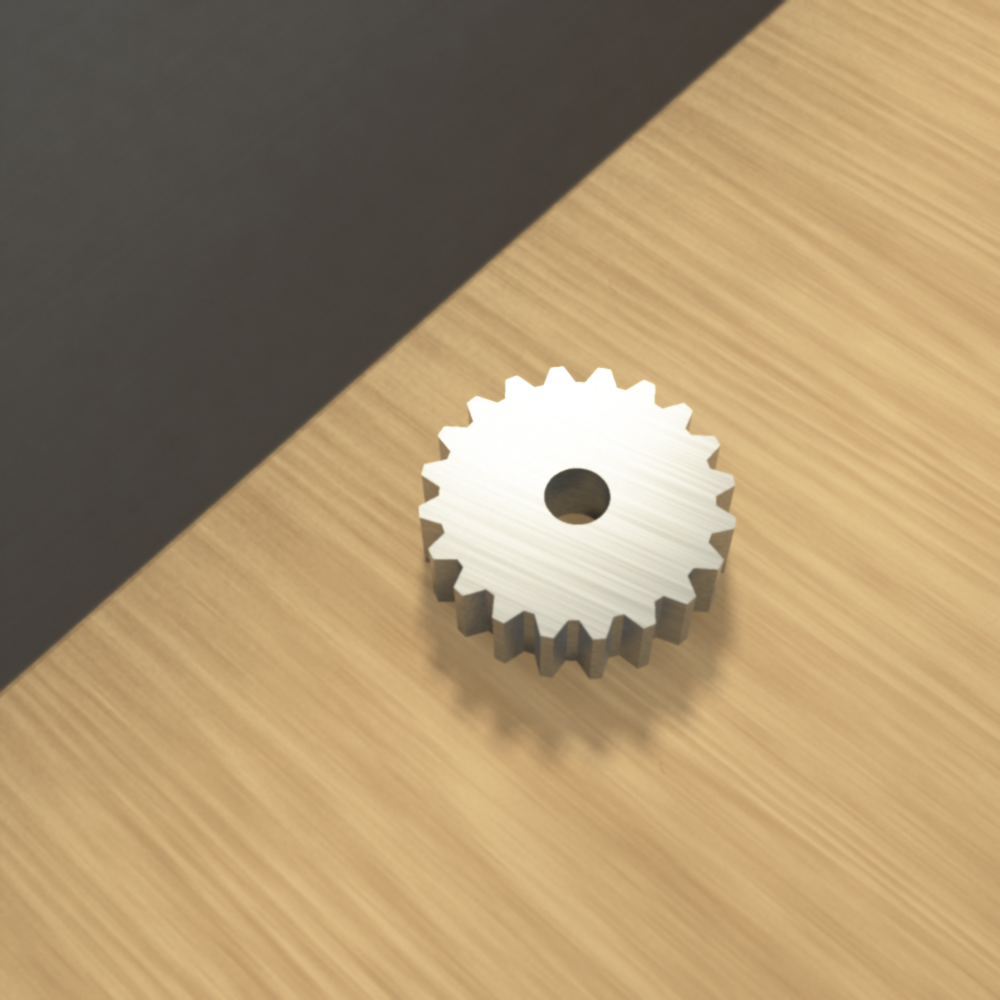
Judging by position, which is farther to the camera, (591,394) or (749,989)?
(591,394)

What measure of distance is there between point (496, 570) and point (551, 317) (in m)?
0.07

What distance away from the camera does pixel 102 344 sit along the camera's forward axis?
1.568 feet

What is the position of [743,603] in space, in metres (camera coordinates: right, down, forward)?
(0.043, 0.018, 0.263)

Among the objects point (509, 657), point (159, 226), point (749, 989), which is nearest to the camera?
point (749, 989)

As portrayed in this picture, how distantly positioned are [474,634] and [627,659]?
0.03 meters

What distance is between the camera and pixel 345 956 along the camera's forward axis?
0.23 meters

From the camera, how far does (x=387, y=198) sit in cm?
55.8

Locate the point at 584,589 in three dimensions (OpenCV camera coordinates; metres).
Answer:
(0.014, 0.015, 0.247)

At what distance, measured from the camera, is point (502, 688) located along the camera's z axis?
25.5 cm

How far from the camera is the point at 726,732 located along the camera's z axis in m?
0.25

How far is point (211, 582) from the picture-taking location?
0.27 meters

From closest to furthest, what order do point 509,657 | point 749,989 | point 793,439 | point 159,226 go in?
point 749,989
point 509,657
point 793,439
point 159,226

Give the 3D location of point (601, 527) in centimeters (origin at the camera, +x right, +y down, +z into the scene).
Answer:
(1.7, 0.5, 25.3)

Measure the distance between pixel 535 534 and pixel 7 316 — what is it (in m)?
0.24

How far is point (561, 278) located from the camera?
0.989 ft

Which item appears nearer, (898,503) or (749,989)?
(749,989)

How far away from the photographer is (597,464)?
0.26m

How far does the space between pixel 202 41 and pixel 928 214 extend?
8.96 inches

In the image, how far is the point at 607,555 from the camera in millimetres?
250

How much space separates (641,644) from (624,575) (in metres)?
0.01

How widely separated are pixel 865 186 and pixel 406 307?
0.33 metres
